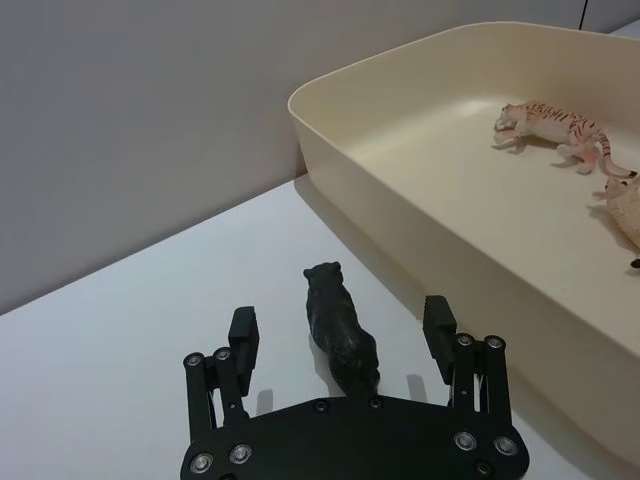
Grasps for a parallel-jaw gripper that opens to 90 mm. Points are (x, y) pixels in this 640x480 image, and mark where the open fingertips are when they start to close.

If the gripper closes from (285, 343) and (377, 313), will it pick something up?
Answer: Yes

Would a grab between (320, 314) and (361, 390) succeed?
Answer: No

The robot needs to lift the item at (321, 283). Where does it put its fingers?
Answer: [[293, 346], [375, 324]]

